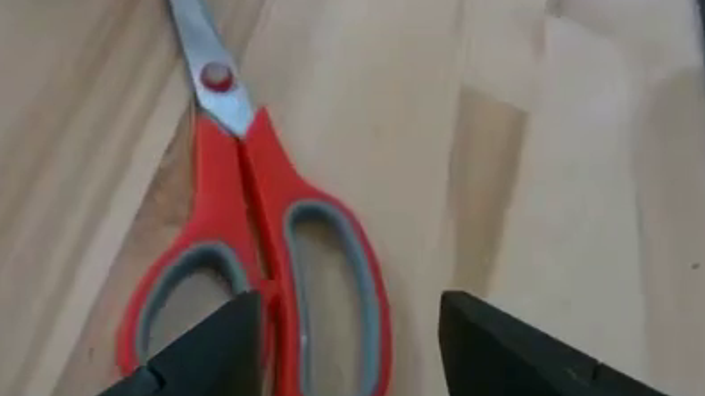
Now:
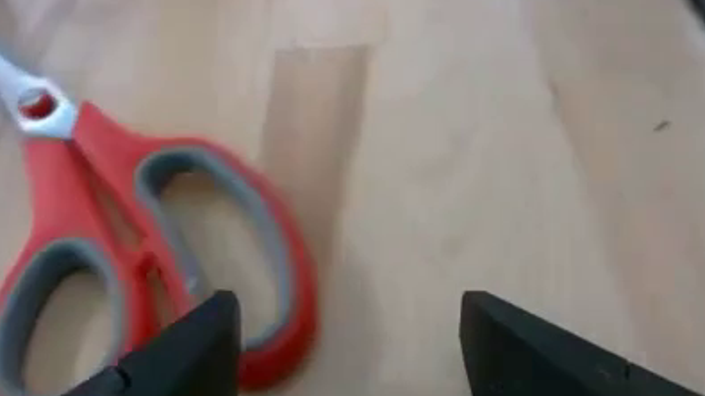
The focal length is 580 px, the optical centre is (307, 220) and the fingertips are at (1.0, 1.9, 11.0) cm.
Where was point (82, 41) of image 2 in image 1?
out of view
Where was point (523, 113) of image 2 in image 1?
[617, 223]
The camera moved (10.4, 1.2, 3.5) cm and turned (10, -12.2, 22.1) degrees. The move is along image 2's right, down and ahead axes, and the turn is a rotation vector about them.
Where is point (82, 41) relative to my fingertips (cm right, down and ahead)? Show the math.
Match in image 1: out of view, so can't triangulate
Depth by eye ≈ 21.1 cm
Right of the camera = (x - centre x) * depth / focal length = (82 - 307) * 21.1 / 580 = -8.2 cm
Down from the camera = (y - centre y) * depth / focal length = (41 - 220) * 21.1 / 580 = -6.5 cm
From the fingertips = (right, down, depth) - fingertips = (-8.2, -6.5, 21.1) - (1.0, 1.9, 11.0) = (-9.2, -8.4, 10.1) cm
Between the fingers? no
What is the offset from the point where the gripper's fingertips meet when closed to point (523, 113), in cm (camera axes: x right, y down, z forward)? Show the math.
Match in image 1: (617, 223)
Lens distortion: small
With the camera's turn undone = (617, 223) rotated by (-10, 12.2, -22.1) degrees = (789, 169)
Shift in x = 789 - 523 = 266 px
Pixels from centre = 789 - 307 = 482 px
Depth = (focal length * move right - pixels from centre * move ahead) / shift = (580 * 10.4 - 482 * 3.5) / 266 = (6032 - 1687) / 266 = 4345 / 266 = 16.3 cm
Right of the camera = (x - centre x) * depth / focal length = (523 - 307) * 16.3 / 580 = 6.1 cm
Down from the camera = (y - centre y) * depth / focal length = (113 - 220) * 16.3 / 580 = -3.0 cm
From the fingertips = (right, down, depth) - fingertips = (6.1, -3.0, 16.3) - (1.0, 1.9, 11.0) = (5.1, -4.9, 5.3) cm
Between the fingers? no
